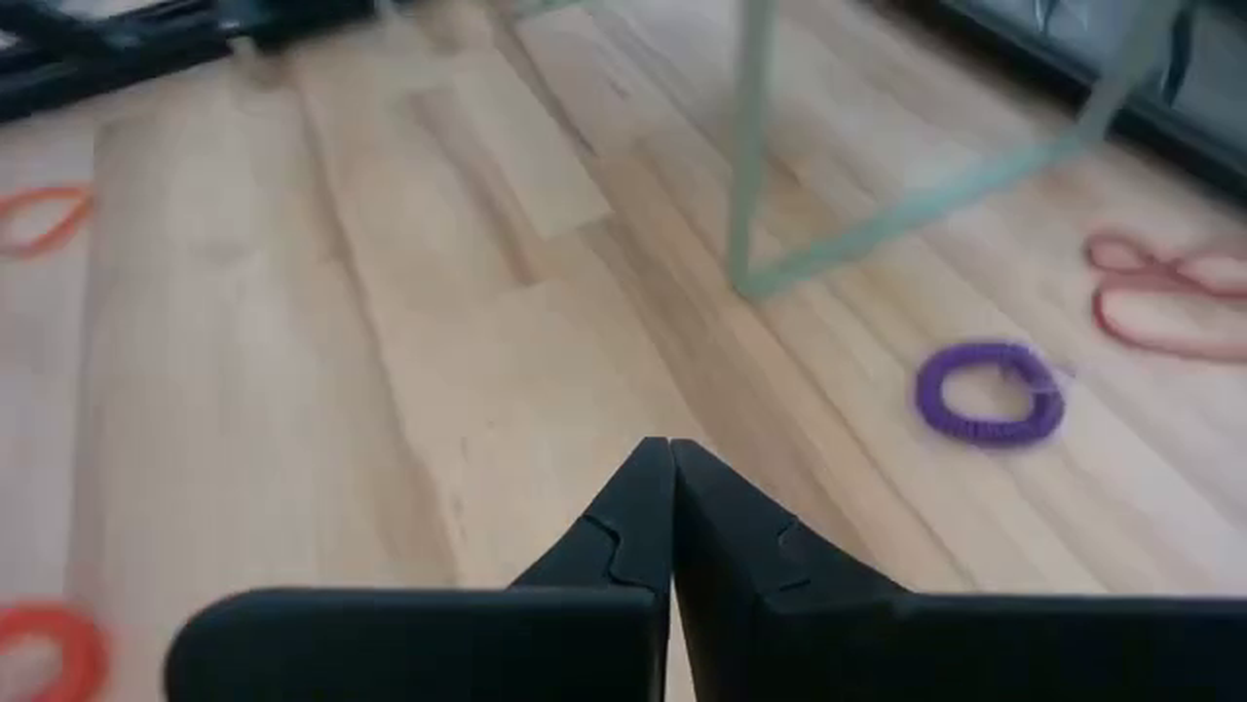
- the purple coil located at [984, 431] measured width: 2 inches.
